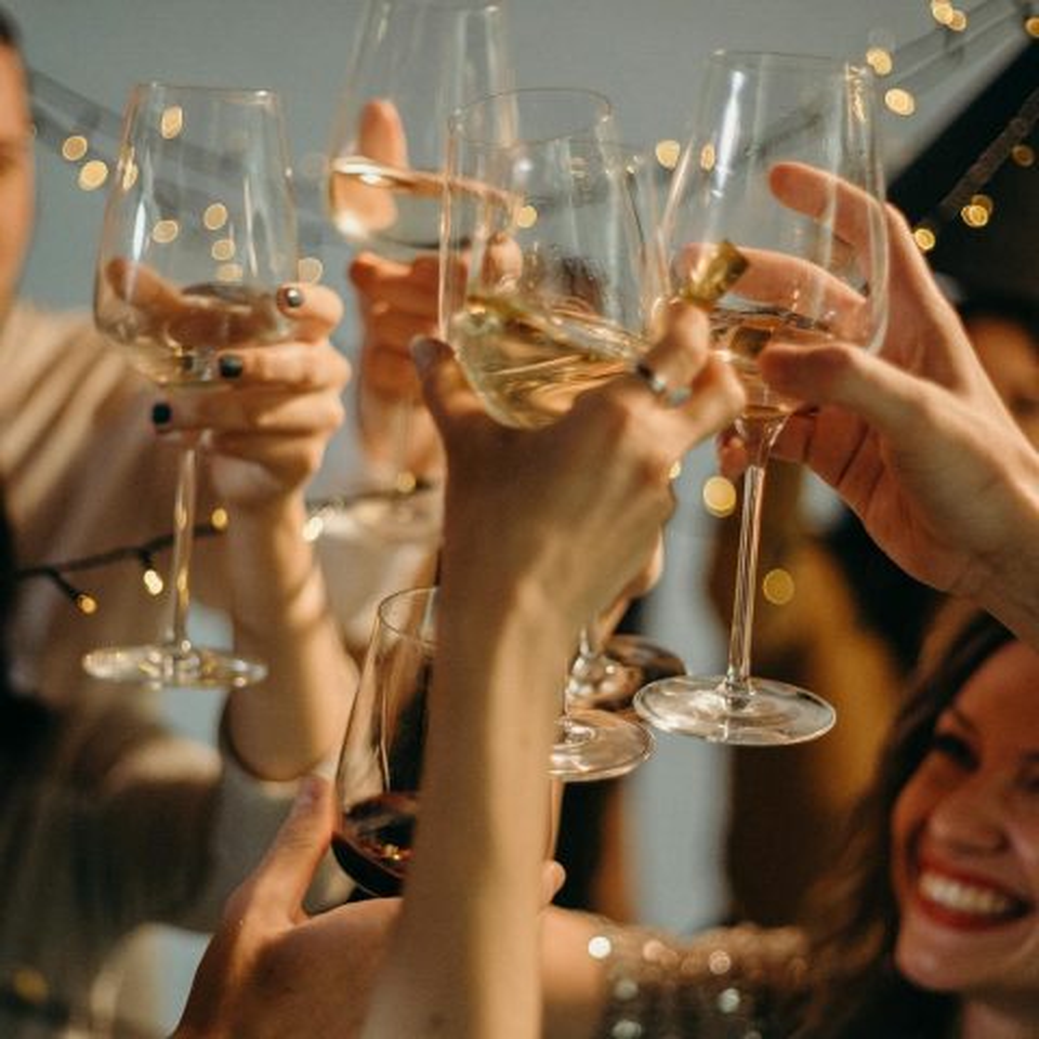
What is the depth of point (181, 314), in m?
0.86
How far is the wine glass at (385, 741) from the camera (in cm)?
60.8
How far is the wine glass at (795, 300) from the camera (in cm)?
72.5
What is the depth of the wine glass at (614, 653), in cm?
94.6
